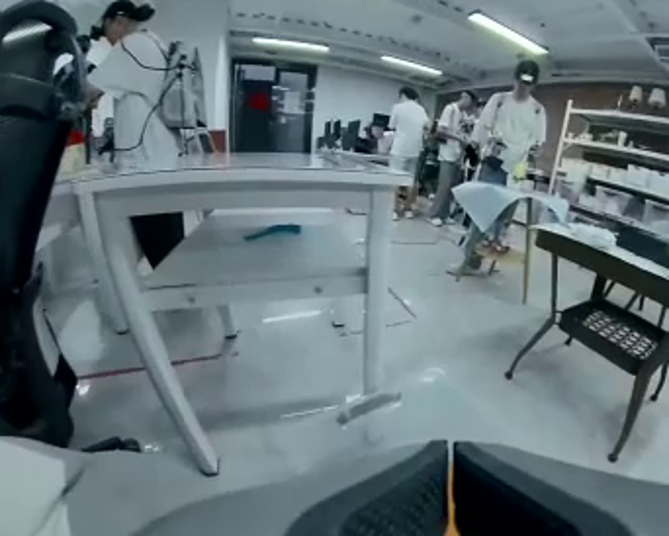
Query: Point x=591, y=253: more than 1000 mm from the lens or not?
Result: No
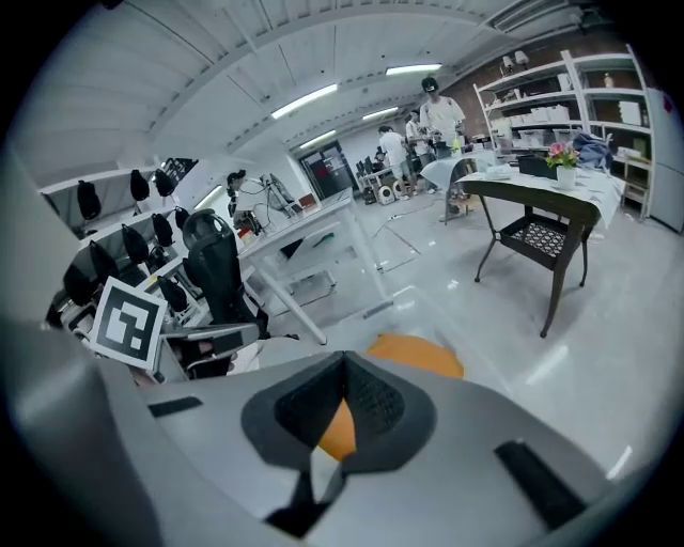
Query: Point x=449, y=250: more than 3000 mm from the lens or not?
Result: No
